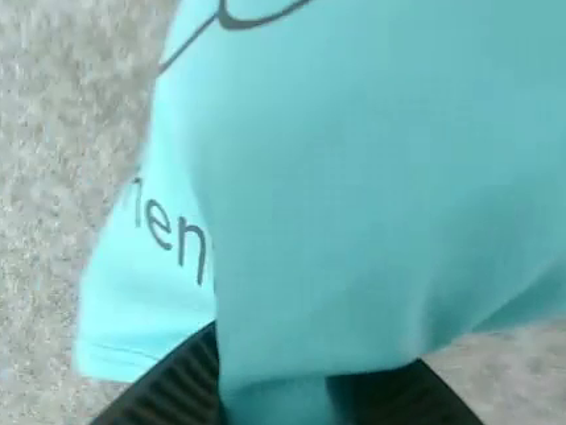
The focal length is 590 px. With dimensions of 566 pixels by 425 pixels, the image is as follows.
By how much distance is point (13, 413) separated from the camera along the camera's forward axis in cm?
25.8

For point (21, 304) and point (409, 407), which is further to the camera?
point (21, 304)

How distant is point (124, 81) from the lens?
0.210 metres

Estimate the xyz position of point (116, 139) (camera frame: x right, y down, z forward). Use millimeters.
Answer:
(-58, -26, 216)

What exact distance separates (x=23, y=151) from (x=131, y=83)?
5.2 cm

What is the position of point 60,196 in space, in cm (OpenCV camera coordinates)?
(-8.2, -0.6, 22.9)

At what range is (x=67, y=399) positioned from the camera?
9.73 inches

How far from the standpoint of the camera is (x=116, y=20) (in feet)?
0.678

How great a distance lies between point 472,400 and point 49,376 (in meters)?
0.166

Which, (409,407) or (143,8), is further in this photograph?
(143,8)

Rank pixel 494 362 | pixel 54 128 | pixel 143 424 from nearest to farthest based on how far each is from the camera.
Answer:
pixel 143 424 → pixel 494 362 → pixel 54 128

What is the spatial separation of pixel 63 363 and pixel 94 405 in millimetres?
21

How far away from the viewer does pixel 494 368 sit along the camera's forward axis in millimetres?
187

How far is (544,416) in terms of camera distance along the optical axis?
0.607ft

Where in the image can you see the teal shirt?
(430, 174)

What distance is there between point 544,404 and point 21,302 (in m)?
0.198

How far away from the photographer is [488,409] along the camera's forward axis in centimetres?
19.1

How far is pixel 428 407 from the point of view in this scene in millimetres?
97
